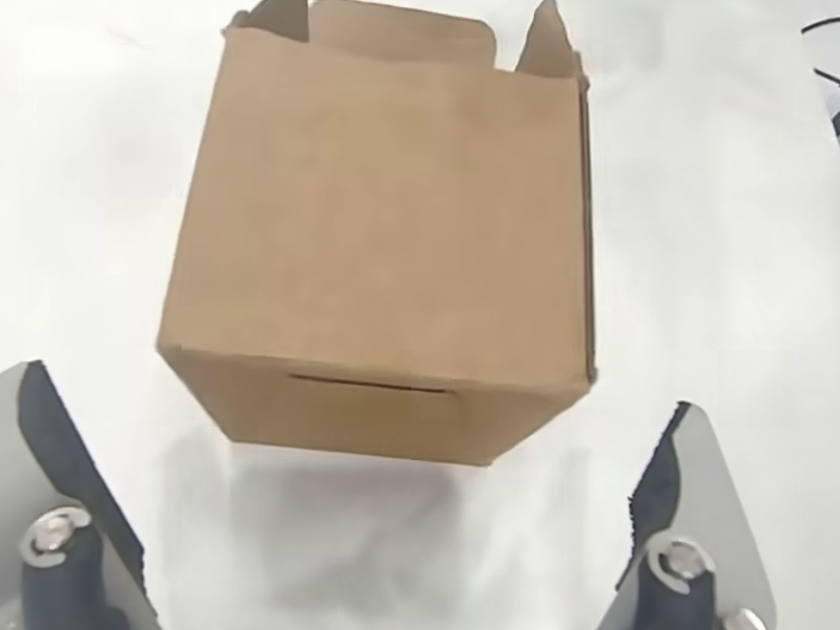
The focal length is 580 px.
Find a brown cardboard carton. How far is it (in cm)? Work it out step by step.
Location: (381, 270)
Endpoints: (188, 197), (589, 241)
Size in the image = √((589 − 188)² + (241 − 197)²) = 403 px
Actual size ≈ 8.0 cm
Distance = focal length × actual size / size in the image = 580 × 8.0 / 403 = 11.5 cm
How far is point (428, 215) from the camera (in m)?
0.11
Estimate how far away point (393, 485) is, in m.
0.17
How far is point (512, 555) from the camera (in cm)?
17.0
